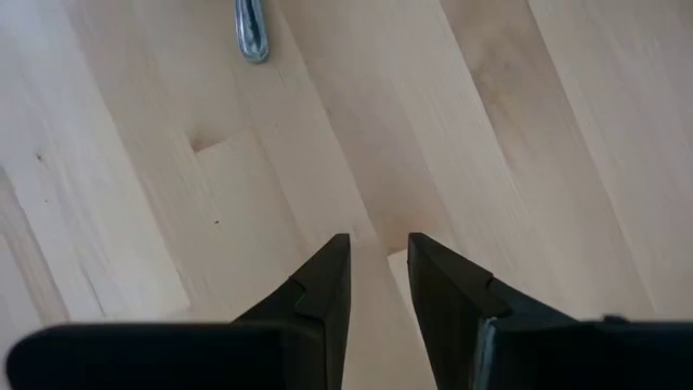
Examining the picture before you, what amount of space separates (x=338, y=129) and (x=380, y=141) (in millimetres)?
29

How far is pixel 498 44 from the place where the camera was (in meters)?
0.217

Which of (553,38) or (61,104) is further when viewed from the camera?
(61,104)

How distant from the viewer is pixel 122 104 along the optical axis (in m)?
0.246

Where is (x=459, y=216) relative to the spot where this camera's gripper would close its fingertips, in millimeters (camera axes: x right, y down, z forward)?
(63, -4, 116)

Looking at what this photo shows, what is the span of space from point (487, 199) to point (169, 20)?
0.245 metres

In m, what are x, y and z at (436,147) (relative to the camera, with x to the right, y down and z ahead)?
(0.059, -0.030, 0.225)

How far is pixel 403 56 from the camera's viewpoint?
0.224 meters

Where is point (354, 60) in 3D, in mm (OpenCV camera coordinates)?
(6, -87, 227)

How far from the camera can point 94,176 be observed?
252mm

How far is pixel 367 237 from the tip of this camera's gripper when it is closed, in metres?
0.124

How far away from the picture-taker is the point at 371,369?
0.779 ft

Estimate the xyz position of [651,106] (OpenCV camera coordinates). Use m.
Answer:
(0.184, -0.053, 0.209)

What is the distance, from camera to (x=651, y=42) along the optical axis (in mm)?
207

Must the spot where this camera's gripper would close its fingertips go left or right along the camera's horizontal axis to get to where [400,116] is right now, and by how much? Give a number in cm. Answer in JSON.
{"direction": "right", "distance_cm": 2.5}

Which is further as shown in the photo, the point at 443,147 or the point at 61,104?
the point at 61,104

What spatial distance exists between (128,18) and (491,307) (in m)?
0.290

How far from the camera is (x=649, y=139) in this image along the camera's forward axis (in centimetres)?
21.0

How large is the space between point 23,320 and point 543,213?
382mm

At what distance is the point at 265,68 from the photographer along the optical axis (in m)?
0.234

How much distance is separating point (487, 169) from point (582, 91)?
73mm

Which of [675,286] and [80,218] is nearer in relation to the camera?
[675,286]

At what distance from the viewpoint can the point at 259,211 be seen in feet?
0.787

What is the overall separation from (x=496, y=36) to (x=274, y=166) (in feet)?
0.537

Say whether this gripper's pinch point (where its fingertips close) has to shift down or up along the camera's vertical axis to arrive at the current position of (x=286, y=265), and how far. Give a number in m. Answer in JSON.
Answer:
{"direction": "down", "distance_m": 0.031}
